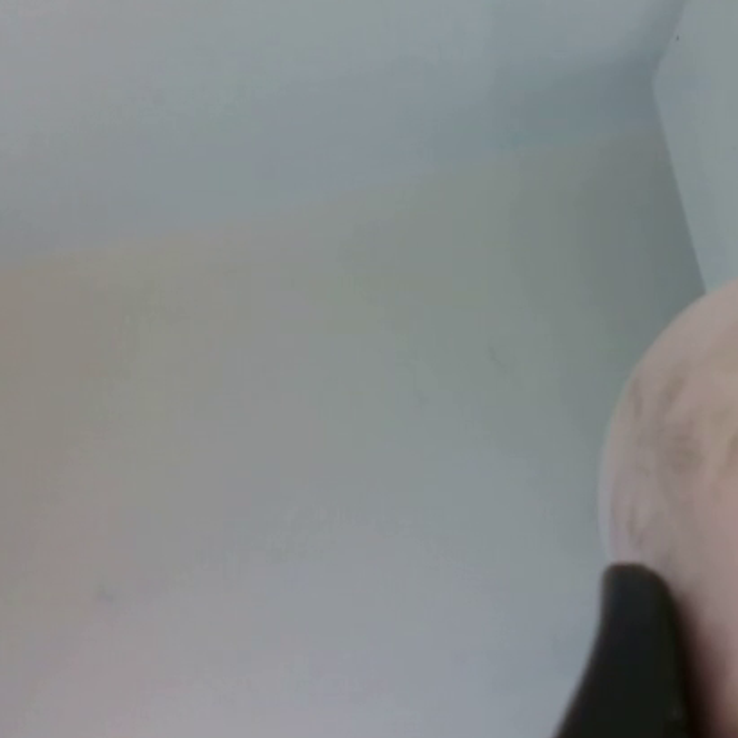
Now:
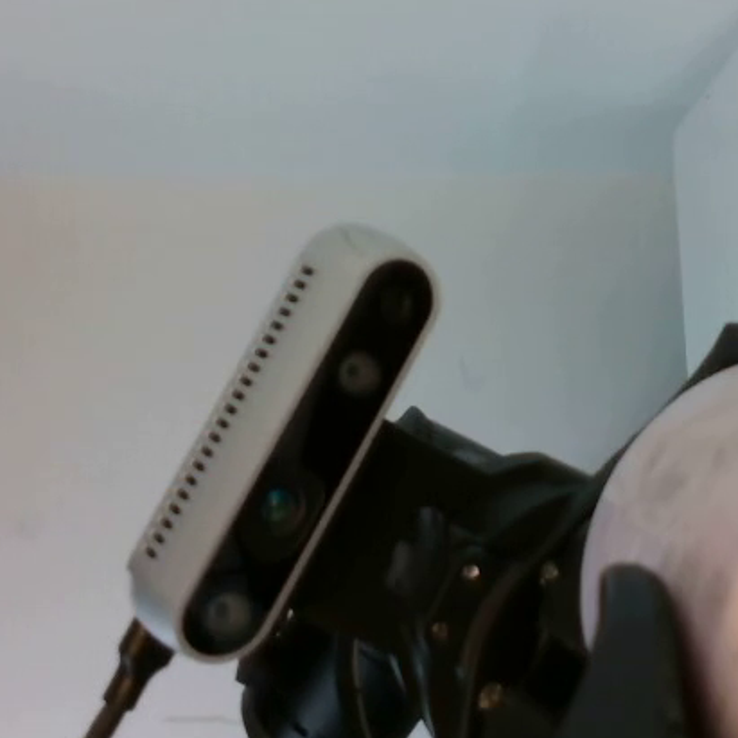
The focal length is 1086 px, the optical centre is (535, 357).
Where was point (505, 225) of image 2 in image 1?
[505, 206]
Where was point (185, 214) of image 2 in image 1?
[191, 260]
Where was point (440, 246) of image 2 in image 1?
[446, 240]
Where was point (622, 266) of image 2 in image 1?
[629, 223]
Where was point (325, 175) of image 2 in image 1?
[319, 193]
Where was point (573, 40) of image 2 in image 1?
[529, 10]
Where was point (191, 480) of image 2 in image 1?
moved
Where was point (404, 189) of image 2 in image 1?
[399, 191]
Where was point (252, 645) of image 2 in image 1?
moved
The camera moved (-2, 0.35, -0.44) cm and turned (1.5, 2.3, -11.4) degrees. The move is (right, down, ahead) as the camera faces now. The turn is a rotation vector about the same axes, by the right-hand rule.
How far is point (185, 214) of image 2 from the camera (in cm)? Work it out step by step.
Same point in image 1: (191, 260)
Lens distortion: small
With the camera's turn undone = (191, 260) rotated by (-1.5, -2.3, 11.4) degrees = (167, 216)
Shift in x = 167 - 185 = -18 px
Pixels from centre = 167 - 535 = -368 px
Depth = (focal length * move right - pixels from centre * move ahead) / shift = (1086 * (-2) - (-368) * (-0.44)) / (-18) = (-2172 - 161.92) / (-18) = -2333.92 / (-18) = 129.7 cm
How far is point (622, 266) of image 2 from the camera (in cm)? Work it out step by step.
Same point in image 1: (629, 223)
Lens distortion: small
With the camera's turn undone = (629, 223) rotated by (-1.5, -2.3, 11.4) degrees = (607, 269)
Shift in x = 607 - 622 = -15 px
Pixels from centre = 607 - 535 = 72 px
Depth = (focal length * move right - pixels from centre * move ahead) / shift = (1086 * (-2) - 72 * (-0.44)) / (-15) = (-2172 - (-31.68)) / (-15) = -2140.32 / (-15) = 142.7 cm
